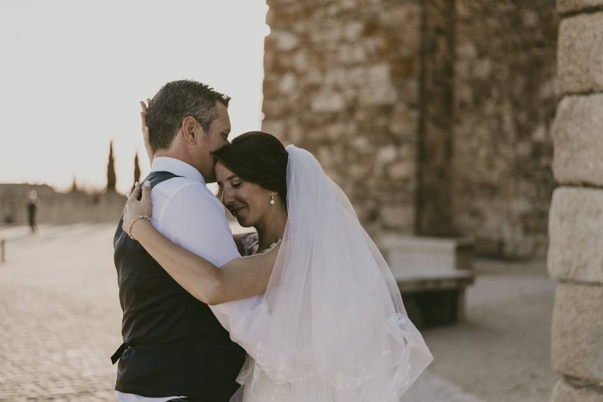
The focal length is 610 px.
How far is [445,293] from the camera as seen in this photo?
21.4ft

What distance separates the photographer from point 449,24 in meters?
8.98

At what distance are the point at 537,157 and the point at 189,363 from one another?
35.3ft

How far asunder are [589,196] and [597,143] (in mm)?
234

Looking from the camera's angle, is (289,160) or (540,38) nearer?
(289,160)

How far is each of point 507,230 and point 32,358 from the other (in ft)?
29.1

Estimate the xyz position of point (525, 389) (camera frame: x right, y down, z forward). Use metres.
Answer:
(1.58, 1.33, 4.32)

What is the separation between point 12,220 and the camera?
25641 mm

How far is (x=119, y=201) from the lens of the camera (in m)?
27.3

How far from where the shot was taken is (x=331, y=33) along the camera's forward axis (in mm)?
8258

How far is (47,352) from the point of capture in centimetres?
541

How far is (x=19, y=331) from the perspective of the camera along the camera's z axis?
20.4ft

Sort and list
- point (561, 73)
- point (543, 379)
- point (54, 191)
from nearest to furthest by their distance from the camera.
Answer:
point (561, 73), point (543, 379), point (54, 191)

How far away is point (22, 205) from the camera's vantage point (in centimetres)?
2584

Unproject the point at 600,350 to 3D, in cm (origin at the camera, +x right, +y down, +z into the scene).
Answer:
(129, 65, 263)

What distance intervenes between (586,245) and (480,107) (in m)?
9.38

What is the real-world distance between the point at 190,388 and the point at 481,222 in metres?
10.6

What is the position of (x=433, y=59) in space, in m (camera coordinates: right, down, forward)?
(1.83, -1.96, 8.45)

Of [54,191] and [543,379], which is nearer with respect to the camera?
[543,379]

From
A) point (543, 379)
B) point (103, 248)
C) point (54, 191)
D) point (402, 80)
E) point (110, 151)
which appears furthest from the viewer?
point (110, 151)

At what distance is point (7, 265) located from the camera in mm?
12055

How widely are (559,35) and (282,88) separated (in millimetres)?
5957

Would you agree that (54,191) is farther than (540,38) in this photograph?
Yes
